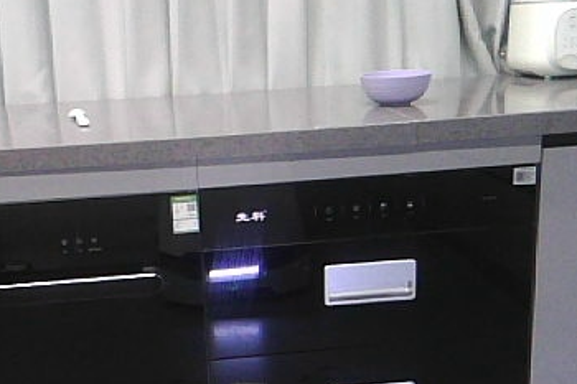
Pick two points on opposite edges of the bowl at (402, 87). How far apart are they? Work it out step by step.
Real size ≈ 11.3 cm
Endpoints: (363, 87), (426, 87)
Apparent size = 426 - 363 = 63 px
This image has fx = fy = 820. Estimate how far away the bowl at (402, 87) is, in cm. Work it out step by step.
Distance = focal length * real size / apparent size = 820 * 11.3 / 63 = 147.1 cm
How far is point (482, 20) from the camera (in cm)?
198.5
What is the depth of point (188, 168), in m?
1.353
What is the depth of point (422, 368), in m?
1.498
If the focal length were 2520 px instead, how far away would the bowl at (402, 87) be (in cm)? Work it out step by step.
Distance = focal length * real size / apparent size = 2520 * 11.3 / 63 = 452.0 cm
